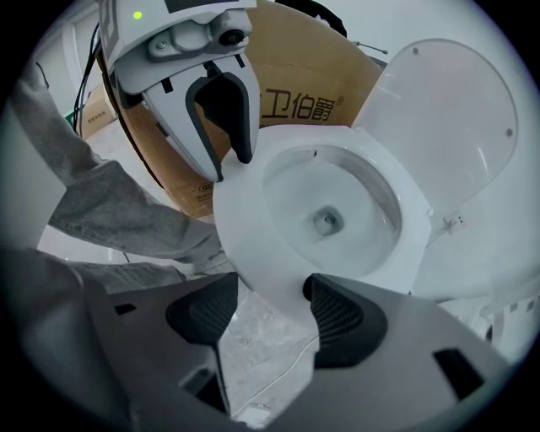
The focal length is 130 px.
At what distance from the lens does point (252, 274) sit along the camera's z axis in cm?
9.8

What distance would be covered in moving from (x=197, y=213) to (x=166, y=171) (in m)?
0.26

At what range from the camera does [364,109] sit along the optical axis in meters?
0.26

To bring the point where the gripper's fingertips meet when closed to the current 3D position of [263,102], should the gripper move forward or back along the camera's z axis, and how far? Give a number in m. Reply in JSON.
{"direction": "forward", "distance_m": 0.152}

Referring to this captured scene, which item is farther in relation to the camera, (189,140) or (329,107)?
(329,107)

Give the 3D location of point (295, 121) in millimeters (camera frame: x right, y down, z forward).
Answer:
(72, -281, 343)

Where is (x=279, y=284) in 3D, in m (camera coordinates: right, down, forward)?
(0.006, 0.060, 0.097)

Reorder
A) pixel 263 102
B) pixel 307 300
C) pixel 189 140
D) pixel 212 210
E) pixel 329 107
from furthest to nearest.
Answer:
pixel 212 210
pixel 329 107
pixel 263 102
pixel 307 300
pixel 189 140

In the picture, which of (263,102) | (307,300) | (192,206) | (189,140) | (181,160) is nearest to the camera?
(189,140)

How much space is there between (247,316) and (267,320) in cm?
7.3

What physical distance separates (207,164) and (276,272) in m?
0.10

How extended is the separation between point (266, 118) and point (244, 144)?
0.25 m

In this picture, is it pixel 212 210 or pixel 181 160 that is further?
pixel 212 210

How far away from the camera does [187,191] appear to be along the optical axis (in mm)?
395

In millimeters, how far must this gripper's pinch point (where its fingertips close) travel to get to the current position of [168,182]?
409

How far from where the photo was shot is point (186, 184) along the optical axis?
0.37 meters

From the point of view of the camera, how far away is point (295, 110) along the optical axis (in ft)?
1.01

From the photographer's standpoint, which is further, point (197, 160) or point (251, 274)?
point (251, 274)

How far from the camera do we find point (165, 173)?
29.6cm

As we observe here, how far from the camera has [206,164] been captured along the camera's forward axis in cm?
7.9

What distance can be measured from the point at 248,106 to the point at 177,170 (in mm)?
330

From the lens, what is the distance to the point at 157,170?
274 millimetres

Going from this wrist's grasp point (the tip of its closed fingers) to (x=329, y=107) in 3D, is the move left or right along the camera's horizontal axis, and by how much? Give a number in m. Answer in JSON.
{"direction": "right", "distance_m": 0.199}

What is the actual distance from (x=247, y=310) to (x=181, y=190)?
1.559ft

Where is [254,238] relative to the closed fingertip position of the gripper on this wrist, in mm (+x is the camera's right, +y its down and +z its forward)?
(-9, -30, 3)

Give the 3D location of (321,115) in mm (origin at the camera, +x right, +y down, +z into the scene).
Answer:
(167, -329, 353)

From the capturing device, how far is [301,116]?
335 millimetres
